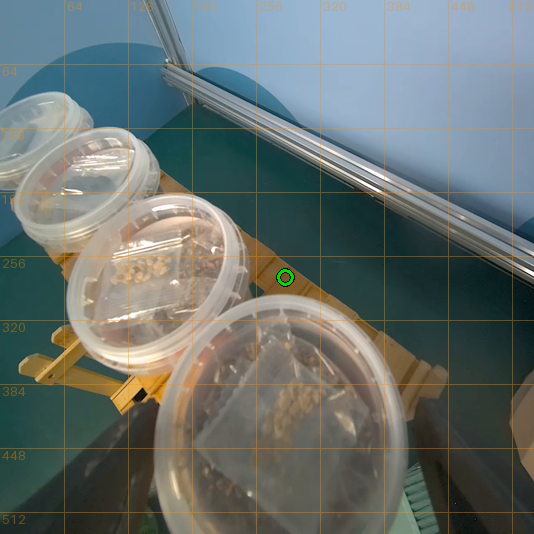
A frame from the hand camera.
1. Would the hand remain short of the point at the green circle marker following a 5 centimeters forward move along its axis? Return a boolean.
true
